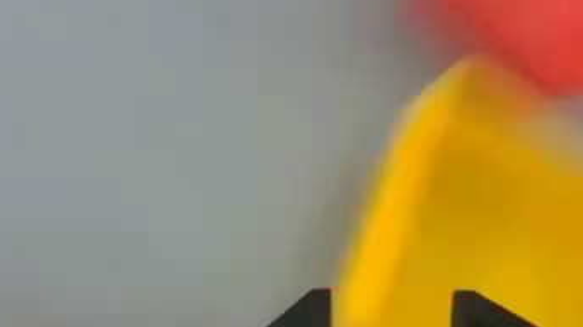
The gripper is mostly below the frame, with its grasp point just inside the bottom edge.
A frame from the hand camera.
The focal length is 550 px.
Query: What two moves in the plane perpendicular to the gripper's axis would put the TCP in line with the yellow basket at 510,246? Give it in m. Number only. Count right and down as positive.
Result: 0.072, 0.052
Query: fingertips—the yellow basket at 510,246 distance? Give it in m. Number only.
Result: 0.180
